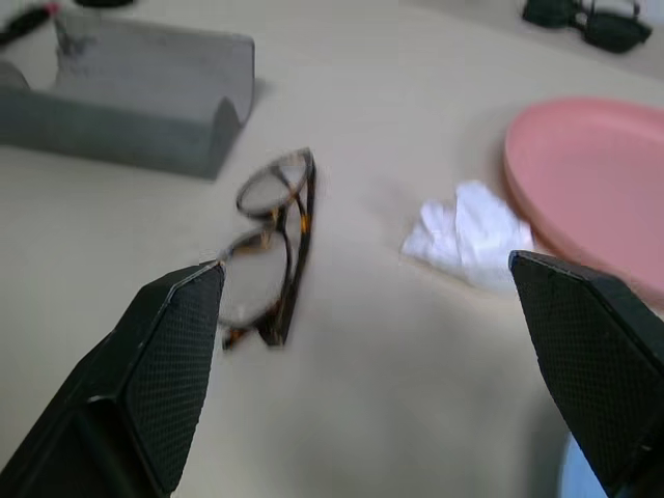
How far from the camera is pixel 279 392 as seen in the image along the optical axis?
16.8cm

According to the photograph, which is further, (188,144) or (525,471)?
(188,144)

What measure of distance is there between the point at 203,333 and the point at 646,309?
0.080 meters

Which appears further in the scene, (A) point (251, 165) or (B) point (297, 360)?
(A) point (251, 165)

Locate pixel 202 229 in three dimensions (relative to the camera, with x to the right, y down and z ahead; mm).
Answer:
(-69, -9, 224)

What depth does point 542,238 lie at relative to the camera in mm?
242

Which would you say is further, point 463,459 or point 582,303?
point 463,459

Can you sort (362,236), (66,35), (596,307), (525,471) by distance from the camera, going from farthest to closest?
1. (66,35)
2. (362,236)
3. (525,471)
4. (596,307)

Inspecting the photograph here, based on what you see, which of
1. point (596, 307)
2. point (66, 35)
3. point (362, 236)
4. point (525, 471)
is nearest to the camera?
point (596, 307)

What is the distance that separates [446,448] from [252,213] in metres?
0.152

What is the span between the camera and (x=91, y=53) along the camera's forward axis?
11.77 inches

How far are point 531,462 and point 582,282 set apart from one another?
0.120 metres

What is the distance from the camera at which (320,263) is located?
215 mm

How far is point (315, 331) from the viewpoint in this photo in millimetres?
189

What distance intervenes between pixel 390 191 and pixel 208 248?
117 millimetres

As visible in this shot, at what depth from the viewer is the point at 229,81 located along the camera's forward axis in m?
0.299

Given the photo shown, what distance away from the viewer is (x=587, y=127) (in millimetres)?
320

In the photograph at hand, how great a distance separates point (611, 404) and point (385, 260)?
0.157m

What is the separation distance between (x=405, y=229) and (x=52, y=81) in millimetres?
287

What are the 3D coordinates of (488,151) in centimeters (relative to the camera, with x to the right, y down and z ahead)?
(11.5, -6.8, 29.7)

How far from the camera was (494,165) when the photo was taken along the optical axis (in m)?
0.287

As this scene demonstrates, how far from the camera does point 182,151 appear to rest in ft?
0.779

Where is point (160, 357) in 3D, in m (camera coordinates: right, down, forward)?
(-0.027, 0.018, 0.065)
